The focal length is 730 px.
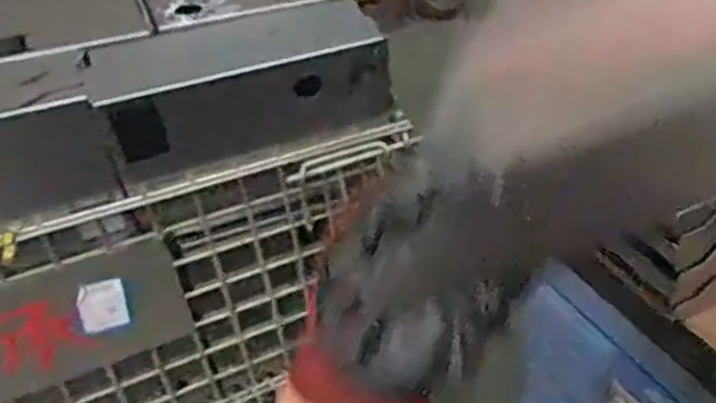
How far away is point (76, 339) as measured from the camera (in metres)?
0.89

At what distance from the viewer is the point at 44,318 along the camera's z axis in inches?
33.88

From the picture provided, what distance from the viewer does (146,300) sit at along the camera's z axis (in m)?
0.90

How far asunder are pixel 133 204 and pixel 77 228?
57mm

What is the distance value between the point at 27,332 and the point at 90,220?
0.466ft

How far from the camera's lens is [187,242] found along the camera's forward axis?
89.4 centimetres

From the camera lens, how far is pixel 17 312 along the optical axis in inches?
33.35

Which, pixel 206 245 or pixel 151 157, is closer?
pixel 151 157

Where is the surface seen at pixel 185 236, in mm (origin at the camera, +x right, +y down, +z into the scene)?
(-185, 42, 889)

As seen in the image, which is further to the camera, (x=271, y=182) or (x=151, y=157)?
(x=271, y=182)

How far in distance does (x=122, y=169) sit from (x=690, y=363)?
0.60 metres

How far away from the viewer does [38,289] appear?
844mm

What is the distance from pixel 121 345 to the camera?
0.92m

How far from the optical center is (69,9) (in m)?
1.05

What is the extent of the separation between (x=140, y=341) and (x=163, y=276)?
0.09 metres

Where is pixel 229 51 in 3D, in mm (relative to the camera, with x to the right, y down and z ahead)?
(-125, -155, 810)

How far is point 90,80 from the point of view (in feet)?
2.60

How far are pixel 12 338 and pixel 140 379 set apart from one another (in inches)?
6.19

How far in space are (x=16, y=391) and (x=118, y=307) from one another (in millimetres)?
138

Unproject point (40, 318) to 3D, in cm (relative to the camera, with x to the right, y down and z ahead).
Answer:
(-32.2, 12.6, 85.9)
